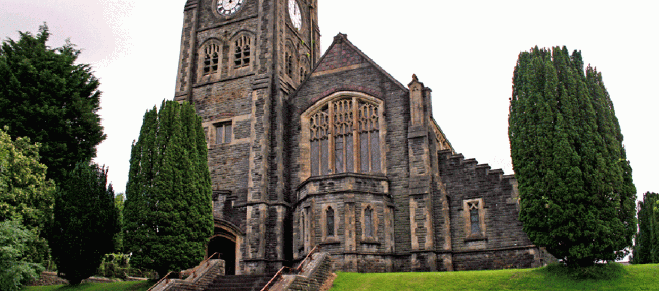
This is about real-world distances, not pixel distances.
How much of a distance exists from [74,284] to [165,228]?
662 cm

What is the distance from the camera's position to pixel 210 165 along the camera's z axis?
96.1 ft

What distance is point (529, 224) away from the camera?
18500mm

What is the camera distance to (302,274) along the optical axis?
1934 centimetres

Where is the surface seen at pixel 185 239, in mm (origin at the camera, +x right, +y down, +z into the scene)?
(-5506, 3580, 21000)

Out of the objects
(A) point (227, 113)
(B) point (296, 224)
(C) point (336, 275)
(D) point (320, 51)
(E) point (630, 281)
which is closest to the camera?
(E) point (630, 281)

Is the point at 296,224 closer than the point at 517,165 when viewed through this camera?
No

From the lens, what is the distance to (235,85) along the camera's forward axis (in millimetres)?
30922

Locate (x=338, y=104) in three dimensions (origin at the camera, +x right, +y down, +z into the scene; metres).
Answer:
(0.46, -2.13, 28.83)

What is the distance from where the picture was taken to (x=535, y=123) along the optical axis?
63.4 ft

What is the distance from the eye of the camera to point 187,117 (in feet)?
76.4

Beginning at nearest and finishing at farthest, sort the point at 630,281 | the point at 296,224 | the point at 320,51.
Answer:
the point at 630,281 < the point at 296,224 < the point at 320,51

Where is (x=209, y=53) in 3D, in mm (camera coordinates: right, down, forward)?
(-7144, -5441, 32656)

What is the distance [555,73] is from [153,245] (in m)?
15.9

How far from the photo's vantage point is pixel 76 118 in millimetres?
28281

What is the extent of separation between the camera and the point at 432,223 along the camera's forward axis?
24.4m

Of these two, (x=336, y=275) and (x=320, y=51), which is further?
(x=320, y=51)

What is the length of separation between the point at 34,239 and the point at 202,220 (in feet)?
24.5

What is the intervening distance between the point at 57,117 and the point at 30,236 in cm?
831

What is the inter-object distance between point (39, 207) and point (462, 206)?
18947 mm

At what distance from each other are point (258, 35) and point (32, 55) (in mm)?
11776

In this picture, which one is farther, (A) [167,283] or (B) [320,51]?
(B) [320,51]

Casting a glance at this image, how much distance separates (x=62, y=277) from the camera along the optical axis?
24.7 m
